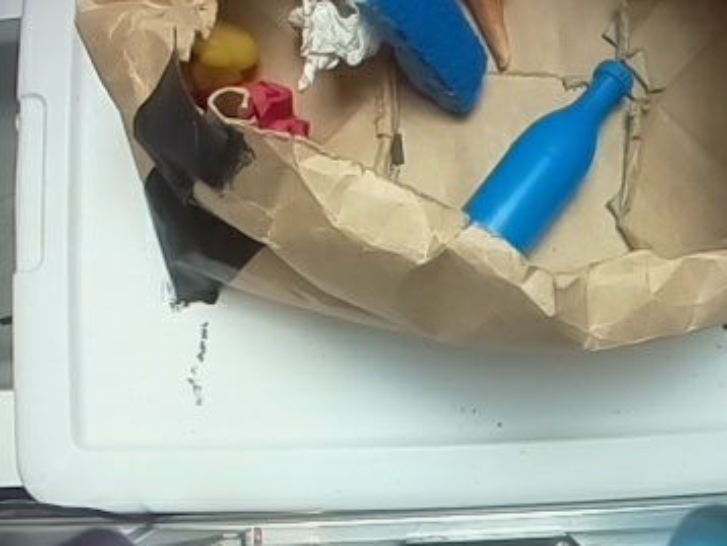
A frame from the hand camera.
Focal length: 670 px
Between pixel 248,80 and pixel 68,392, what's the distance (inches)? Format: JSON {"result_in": 6.3}
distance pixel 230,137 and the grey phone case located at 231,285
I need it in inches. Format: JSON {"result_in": null}
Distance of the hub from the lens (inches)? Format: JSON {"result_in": null}
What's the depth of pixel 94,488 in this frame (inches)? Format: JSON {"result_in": 11.4}
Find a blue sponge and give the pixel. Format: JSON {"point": [423, 23]}
